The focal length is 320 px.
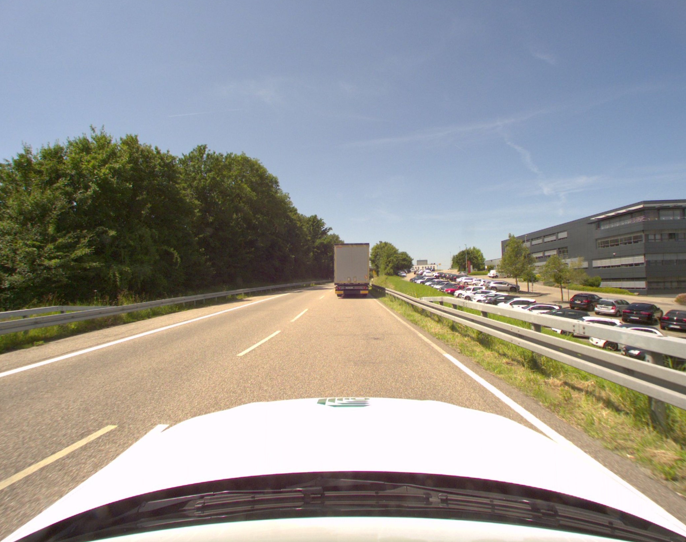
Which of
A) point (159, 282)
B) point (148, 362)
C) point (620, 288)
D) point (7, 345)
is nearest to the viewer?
point (148, 362)

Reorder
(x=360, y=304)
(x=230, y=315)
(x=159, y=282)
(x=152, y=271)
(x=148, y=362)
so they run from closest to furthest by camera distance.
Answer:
1. (x=148, y=362)
2. (x=230, y=315)
3. (x=360, y=304)
4. (x=159, y=282)
5. (x=152, y=271)

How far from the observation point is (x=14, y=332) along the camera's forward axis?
8354mm

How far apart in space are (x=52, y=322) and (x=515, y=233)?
5162cm

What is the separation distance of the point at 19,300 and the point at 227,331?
454 inches

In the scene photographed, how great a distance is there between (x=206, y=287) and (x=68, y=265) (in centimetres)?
1576

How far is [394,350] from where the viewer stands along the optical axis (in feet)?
21.7

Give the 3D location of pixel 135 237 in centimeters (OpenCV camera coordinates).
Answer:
(-1253, -196, 1926)

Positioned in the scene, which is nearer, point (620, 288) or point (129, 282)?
point (129, 282)

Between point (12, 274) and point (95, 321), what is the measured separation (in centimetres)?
664

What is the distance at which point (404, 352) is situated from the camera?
648 centimetres

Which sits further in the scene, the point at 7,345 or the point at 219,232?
the point at 219,232

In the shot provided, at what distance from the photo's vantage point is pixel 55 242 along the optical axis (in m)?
14.8

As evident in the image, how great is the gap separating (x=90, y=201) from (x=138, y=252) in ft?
11.5

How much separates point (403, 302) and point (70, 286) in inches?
631

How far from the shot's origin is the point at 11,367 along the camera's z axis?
5.90m

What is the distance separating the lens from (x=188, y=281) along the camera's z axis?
1011 inches

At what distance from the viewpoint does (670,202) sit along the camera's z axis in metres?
49.8

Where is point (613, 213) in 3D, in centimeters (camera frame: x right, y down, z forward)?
(4611, -971, 5586)

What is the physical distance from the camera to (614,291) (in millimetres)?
47299

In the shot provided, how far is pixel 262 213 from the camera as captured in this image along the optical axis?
4535 centimetres

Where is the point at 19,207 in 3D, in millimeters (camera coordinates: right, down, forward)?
(-15300, -2956, 15034)

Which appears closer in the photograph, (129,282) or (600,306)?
(129,282)
